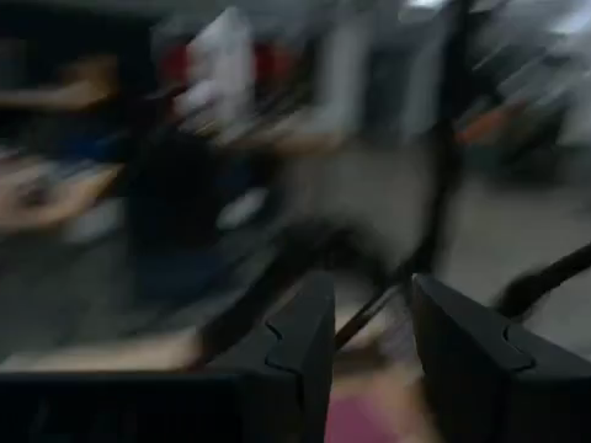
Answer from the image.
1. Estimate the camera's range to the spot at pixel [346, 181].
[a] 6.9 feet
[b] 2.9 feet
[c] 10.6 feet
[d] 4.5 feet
c
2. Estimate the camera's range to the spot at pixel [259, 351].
0.2 feet
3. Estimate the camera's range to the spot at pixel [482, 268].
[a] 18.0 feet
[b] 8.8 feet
b
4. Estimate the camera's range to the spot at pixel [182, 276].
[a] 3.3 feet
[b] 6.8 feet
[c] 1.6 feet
b
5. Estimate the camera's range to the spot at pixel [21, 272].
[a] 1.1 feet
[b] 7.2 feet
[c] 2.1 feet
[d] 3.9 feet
b
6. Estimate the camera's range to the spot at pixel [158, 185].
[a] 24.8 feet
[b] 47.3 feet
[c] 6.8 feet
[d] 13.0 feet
c
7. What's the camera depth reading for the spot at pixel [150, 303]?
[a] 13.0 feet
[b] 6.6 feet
b
